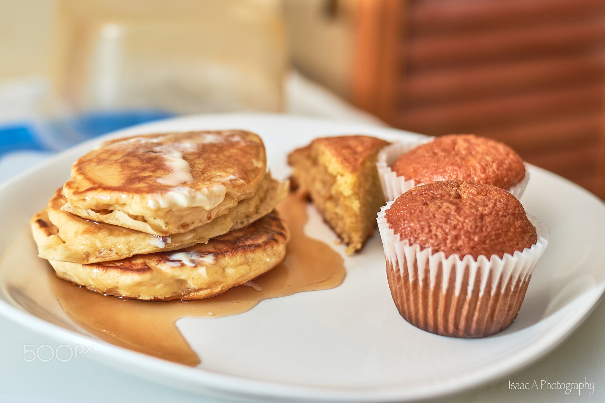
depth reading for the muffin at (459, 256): 326 mm
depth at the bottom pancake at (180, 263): 351 mm
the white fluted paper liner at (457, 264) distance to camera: 326 mm
